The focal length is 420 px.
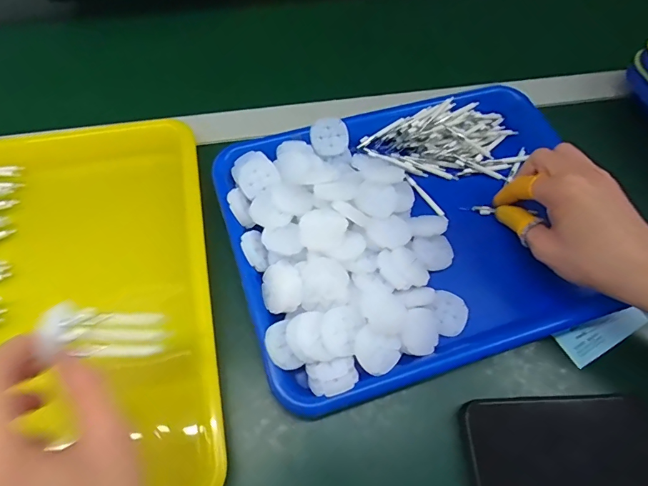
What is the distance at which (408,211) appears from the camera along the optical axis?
38.5 centimetres

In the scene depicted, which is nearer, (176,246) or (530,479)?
(530,479)

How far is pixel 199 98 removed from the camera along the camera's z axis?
0.977 meters

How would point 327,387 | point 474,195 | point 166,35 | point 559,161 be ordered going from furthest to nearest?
point 166,35 > point 474,195 > point 559,161 > point 327,387

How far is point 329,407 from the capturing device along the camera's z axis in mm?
297

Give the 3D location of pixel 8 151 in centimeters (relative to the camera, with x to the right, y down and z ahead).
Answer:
(-29.8, -8.6, 38.8)

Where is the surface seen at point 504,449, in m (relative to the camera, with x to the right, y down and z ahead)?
(0.129, 0.148, 0.309)

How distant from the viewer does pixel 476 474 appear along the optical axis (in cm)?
30.3

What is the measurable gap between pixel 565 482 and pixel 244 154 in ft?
1.177

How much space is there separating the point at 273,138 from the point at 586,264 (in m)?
0.278

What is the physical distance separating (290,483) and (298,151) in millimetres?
271

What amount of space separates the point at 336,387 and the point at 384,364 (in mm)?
39

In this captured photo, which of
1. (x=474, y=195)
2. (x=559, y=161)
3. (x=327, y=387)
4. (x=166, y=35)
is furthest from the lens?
(x=166, y=35)

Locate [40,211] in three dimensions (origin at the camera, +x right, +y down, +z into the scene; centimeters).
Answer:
(-25.8, -2.8, 37.5)

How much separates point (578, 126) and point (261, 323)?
1.297 feet

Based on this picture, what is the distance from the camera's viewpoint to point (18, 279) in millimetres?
341

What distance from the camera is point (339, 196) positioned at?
0.344 meters

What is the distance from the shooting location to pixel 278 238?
345 millimetres

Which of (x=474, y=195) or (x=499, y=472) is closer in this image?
(x=499, y=472)

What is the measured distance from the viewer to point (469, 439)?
1.025ft

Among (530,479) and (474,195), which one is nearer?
(530,479)

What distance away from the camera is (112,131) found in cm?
41.1

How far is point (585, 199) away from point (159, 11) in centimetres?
87.1
